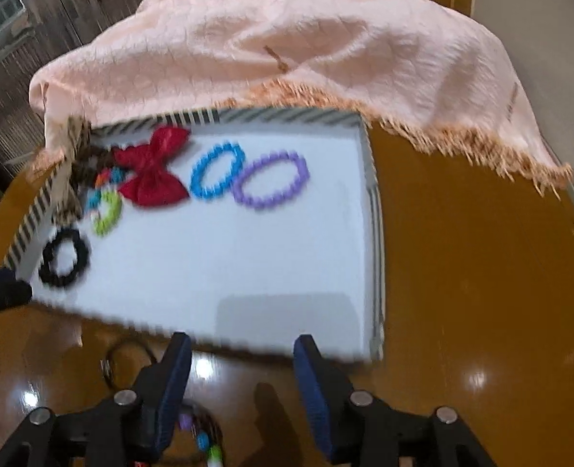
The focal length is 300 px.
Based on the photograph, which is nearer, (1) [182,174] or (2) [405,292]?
(2) [405,292]

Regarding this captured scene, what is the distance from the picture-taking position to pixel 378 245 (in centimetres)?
18.7

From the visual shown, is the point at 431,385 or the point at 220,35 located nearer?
the point at 431,385

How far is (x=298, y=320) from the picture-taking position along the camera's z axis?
0.190 m

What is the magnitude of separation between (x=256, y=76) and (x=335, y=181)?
0.685 feet

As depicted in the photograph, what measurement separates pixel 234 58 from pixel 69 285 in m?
0.330

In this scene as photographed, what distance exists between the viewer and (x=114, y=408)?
2.31 inches

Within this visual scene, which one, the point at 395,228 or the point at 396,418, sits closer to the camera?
the point at 396,418

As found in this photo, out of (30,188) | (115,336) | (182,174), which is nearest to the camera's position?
(115,336)

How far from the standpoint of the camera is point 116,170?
0.269m

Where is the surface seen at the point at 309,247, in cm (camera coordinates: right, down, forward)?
(1.7, 1.0, 22.3)

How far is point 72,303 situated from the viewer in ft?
0.660

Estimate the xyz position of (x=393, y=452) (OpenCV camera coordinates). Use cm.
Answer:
(2.8, 5.0, 5.3)

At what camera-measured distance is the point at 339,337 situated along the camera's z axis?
182 mm

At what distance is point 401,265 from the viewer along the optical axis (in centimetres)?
21.3

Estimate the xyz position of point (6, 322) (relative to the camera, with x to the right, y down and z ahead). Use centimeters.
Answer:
(-28.8, 8.5, 19.1)

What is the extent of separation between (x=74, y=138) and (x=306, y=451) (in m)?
0.367

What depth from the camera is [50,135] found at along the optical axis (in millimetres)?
318

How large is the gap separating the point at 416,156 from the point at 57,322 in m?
0.382

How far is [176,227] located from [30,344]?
182 mm

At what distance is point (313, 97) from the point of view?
33.5 centimetres

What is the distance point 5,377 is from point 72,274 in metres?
0.136

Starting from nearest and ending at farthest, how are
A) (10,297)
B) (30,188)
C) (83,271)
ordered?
(10,297) < (83,271) < (30,188)
